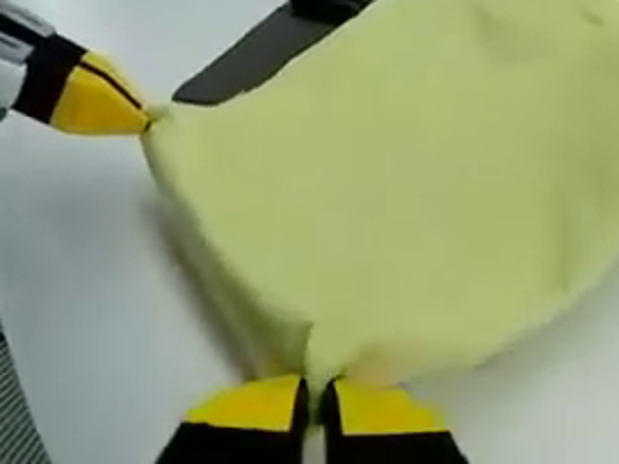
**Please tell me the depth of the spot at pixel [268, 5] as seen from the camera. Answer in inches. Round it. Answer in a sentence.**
Measured from the camera, the spot at pixel [268, 5] is 15 in away.

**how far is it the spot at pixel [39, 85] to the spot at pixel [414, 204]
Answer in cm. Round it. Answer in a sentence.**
The spot at pixel [414, 204] lies at a distance from the spot at pixel [39, 85] of about 16 cm.

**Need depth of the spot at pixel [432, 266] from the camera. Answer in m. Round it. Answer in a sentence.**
From the lens, the spot at pixel [432, 266] is about 0.16 m away.

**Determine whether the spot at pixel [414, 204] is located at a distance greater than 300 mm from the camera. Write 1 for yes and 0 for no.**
0

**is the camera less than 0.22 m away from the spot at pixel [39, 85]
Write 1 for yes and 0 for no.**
1

